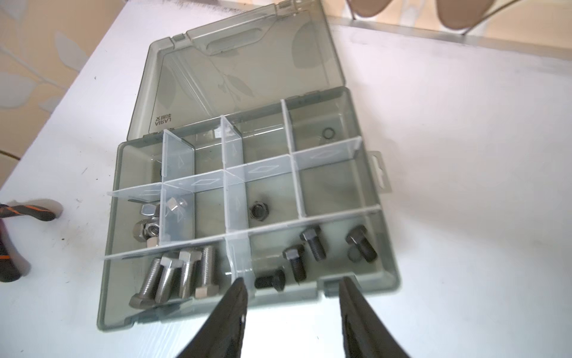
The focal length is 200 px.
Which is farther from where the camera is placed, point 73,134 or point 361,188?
point 73,134

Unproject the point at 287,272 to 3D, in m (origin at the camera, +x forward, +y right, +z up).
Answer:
(0.227, -0.004, -0.103)

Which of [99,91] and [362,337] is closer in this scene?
[362,337]

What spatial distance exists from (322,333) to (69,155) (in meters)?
0.45

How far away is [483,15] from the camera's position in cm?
27.1

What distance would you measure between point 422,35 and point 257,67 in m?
0.24

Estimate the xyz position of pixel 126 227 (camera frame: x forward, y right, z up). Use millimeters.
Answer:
(243, -200, -59)

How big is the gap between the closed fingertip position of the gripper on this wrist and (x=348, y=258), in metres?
0.14

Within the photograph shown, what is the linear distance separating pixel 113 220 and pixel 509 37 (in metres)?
0.55

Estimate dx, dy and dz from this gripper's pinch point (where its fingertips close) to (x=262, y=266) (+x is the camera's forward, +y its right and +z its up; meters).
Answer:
(0.137, -0.033, -0.048)

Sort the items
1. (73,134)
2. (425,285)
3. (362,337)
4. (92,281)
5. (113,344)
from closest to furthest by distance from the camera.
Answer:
(362,337), (425,285), (113,344), (92,281), (73,134)

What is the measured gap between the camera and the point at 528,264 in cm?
19.5

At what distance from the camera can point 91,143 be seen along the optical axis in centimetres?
32.8

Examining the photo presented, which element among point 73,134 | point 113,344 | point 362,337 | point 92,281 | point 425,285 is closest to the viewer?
point 362,337

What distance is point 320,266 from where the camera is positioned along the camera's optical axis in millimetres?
222

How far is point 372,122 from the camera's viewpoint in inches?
10.26

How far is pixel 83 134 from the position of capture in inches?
13.24

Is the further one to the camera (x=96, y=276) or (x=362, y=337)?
(x=96, y=276)

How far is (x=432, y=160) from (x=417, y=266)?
11.4 centimetres

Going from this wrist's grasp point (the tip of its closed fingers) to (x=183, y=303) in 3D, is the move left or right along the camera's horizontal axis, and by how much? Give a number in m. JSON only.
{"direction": "left", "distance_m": 0.121}

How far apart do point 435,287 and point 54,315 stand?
458 mm

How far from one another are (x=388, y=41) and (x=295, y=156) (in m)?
0.23

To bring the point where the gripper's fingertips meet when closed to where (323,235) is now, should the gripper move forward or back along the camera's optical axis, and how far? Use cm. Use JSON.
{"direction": "forward", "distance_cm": 13.4}

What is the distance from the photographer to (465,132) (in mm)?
238

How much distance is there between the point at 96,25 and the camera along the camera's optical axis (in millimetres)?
413

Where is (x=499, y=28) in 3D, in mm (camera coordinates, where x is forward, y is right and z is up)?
(273, 285, 188)

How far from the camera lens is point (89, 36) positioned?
1.340 ft
